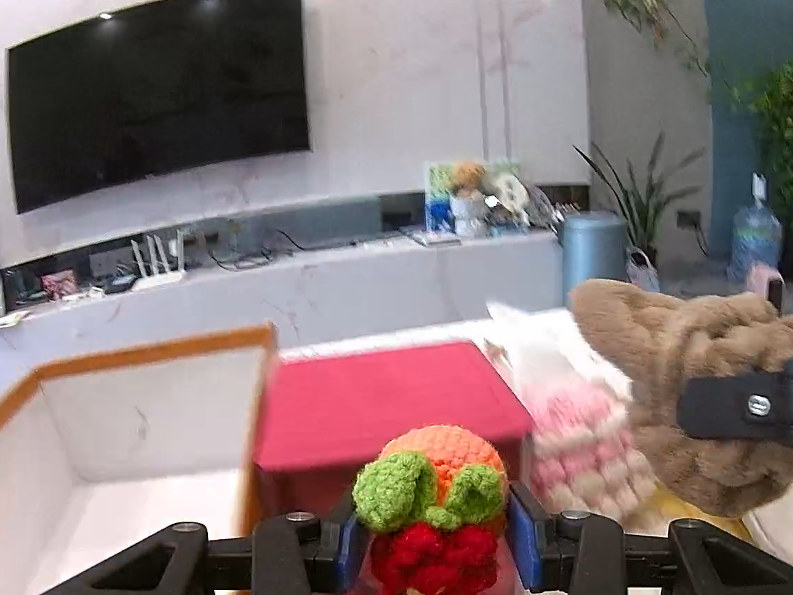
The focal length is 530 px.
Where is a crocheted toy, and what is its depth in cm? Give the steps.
Location: (434, 505)
Opposite edges: (373, 539), (504, 504)
Apparent size = √((504 − 373)² + (539 − 504)²) = 136 px
Physical size ≈ 3.3 cm
Depth = focal length × physical size ÷ apparent size = 530 × 3.3 ÷ 136 = 12.9 cm
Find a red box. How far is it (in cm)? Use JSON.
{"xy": [385, 400], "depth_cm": 25.3}
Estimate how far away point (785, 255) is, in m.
2.384
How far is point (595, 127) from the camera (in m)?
2.030
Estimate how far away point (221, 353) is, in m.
0.362
